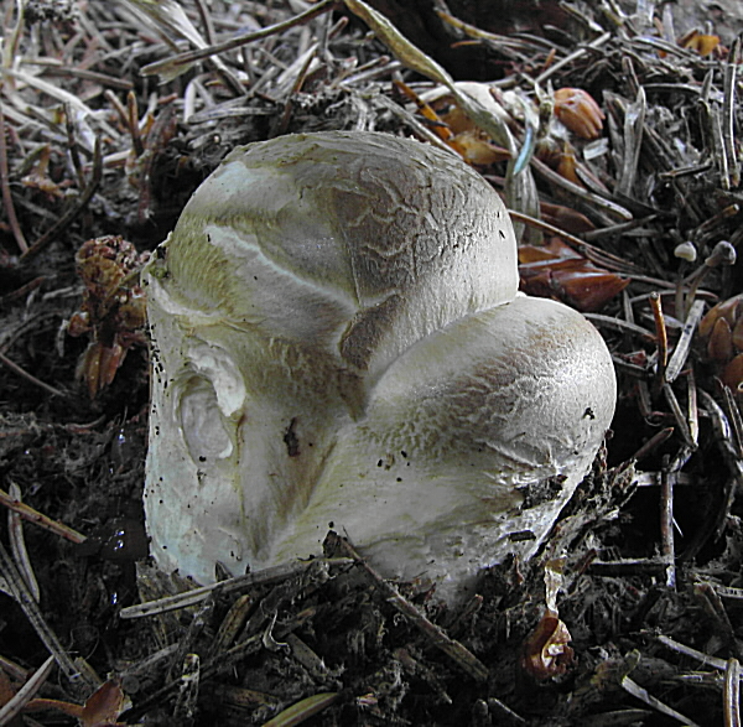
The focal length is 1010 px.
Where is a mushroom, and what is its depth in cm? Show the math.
Position in the image: (359, 369)
Opposite edges: (159, 250), (571, 492)
Size in pixels = √((571 - 159)² + (492 - 250)²) = 478 px
Physical size ≈ 8.0 cm
Depth = focal length · physical size / size in pixels = 1010 · 8.0 / 478 = 16.9 cm
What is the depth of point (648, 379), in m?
0.221
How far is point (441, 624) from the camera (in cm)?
17.1
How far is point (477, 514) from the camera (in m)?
0.170
